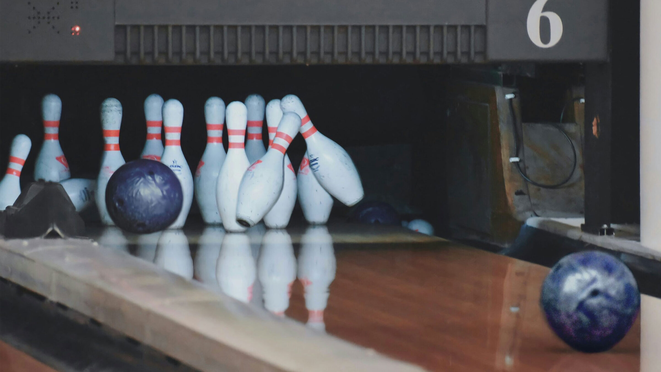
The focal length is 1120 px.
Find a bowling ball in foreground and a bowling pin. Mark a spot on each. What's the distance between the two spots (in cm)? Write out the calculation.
Bowling ball in foreground: at (591, 300), depth ≈ 229.1 cm
Bowling pin: at (233, 167), depth ≈ 341.0 cm
Difference across the image ≈ 88.1 cm
Depth difference = 341.0 − 229.1 = 111.9 cm
Straight-line distance = √(difference across the image² + depth difference²) = √(88.1² + 111.9²) = 142.4 cm
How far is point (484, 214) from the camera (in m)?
3.756
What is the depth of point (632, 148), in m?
3.207
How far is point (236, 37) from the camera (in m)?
3.046
